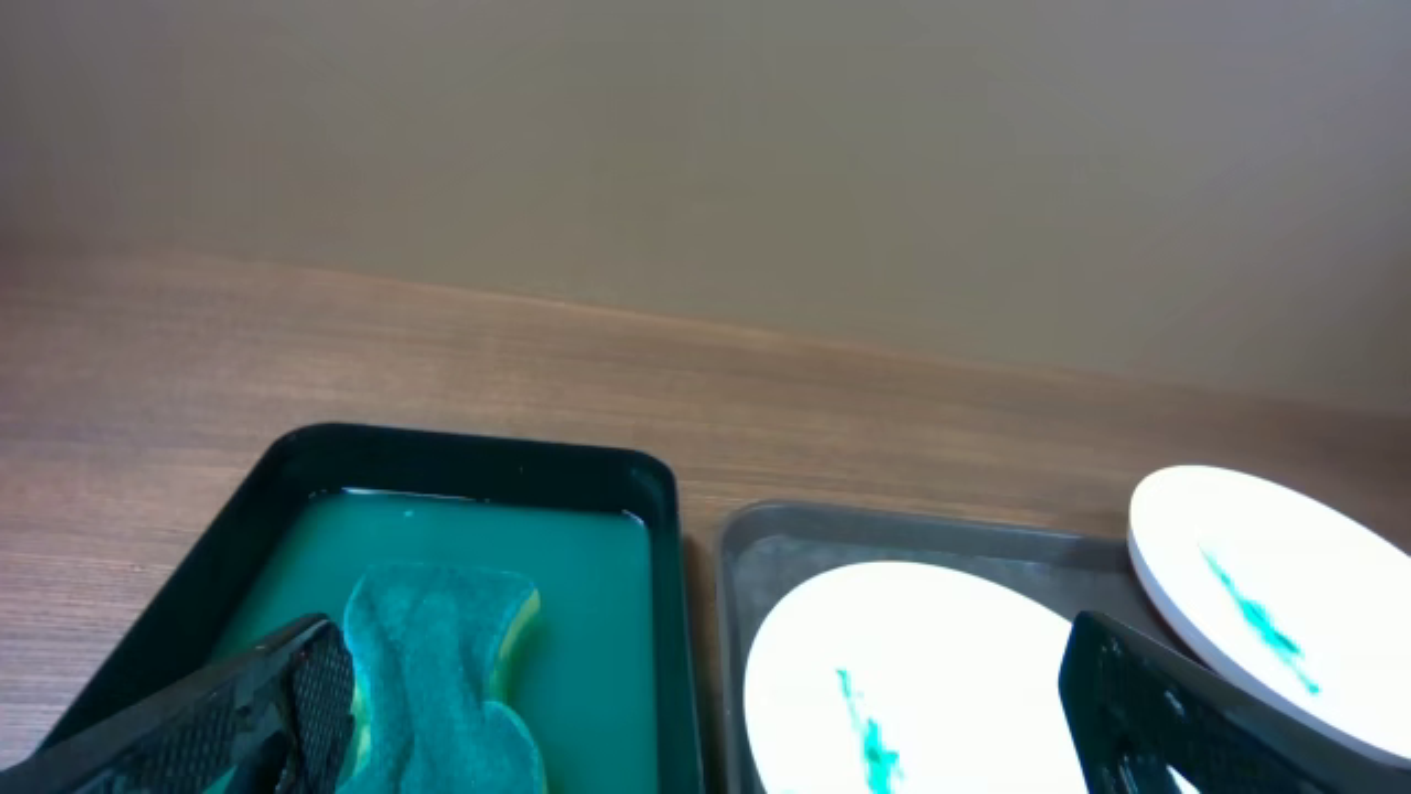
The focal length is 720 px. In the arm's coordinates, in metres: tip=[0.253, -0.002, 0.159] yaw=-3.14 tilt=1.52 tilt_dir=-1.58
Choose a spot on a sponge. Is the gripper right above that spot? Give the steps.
Sponge: at (444, 671)
Where the gripper would land: below the image
Gap right in the image ≈ -0.067 m
Gap up in the image ≈ 0.100 m
Image right, in the arm's axes = (cos(yaw), sin(yaw)) = (cos(-3.14), sin(-3.14)) = (-1.000, -0.002)
Image up, in the arm's axes = (-sin(yaw), cos(yaw)) = (0.002, -1.000)
Move = gap right × image right + gap up × image up = -0.067 × (-1.000, -0.002) + 0.100 × (0.002, -1.000) = (0.067, -0.100) m
Target = tip + move = (0.253, -0.002) + (0.067, -0.100) = (0.320, -0.102) m
Distance to move = √(0.067² + (-0.100)²) = 0.120 m
Lined up (within 0.02 m)? 0.120 ≥ 0.02, so no
